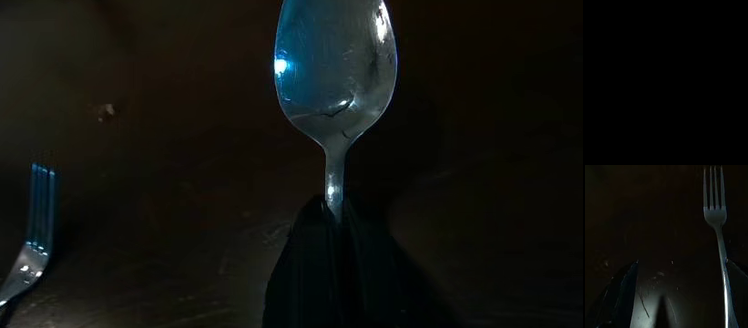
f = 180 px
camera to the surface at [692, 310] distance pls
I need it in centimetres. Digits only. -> 12.9
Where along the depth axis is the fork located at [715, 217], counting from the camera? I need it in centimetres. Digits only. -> 16.4
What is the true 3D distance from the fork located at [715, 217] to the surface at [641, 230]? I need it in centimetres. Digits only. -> 7.1
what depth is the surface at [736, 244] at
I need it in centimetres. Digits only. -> 14.7
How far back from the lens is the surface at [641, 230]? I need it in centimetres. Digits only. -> 17.2
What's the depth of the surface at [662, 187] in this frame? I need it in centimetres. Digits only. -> 20.1
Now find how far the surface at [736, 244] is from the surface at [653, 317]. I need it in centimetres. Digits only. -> 8.7
